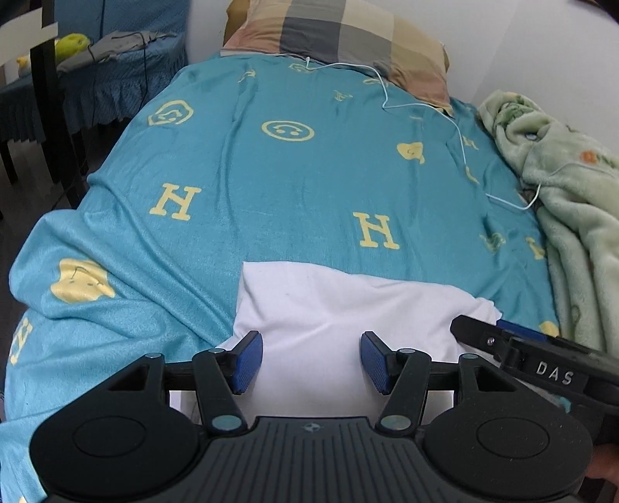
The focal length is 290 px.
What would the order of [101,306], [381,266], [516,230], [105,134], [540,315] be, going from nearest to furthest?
[101,306]
[381,266]
[540,315]
[516,230]
[105,134]

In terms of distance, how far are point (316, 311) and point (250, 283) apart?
4.3 cm

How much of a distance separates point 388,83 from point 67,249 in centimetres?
80.5

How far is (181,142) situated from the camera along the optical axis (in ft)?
1.01

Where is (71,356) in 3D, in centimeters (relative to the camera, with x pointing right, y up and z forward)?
(-16.7, -6.0, 14.0)

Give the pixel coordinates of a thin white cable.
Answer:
(455, 125)

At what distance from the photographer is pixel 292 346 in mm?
154

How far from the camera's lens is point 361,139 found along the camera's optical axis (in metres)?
0.41

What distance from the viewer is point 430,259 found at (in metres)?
0.28

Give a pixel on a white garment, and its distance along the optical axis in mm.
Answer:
(329,306), 173 mm

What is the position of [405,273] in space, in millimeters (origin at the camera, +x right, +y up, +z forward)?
(88, -4, 262)

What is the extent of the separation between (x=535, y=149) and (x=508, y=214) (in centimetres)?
21.8

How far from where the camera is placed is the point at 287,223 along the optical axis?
265 millimetres

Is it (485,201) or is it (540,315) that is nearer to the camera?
(540,315)

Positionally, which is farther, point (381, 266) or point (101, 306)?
point (381, 266)

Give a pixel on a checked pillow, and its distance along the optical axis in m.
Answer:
(340,34), 0.643 m

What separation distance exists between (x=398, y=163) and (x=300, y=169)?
16.0 cm

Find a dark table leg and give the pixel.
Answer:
(50, 116)

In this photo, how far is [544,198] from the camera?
0.41 m

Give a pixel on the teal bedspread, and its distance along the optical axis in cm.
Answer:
(289, 185), 29.9 cm

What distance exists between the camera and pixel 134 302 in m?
0.17

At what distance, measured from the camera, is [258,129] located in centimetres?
36.0

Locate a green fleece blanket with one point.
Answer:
(573,201)
